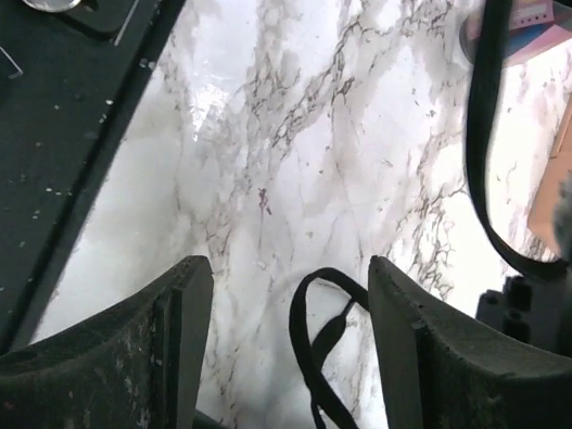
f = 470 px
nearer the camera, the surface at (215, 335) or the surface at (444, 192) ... the surface at (215, 335)
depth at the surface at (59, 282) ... 8.0 inches
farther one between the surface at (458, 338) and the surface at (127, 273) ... the surface at (127, 273)
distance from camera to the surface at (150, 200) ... 8.8 inches
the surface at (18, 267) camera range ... 7.8 inches
